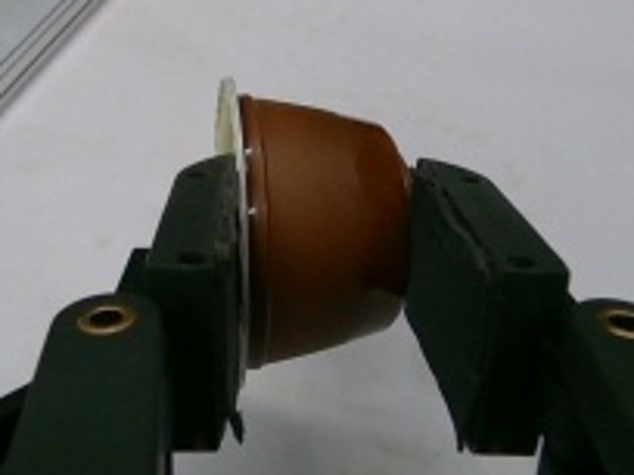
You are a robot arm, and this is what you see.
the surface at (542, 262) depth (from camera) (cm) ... 8
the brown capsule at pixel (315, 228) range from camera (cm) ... 10
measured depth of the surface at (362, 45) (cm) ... 27
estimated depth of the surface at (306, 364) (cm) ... 18
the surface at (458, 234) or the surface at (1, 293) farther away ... surface at (1, 293)
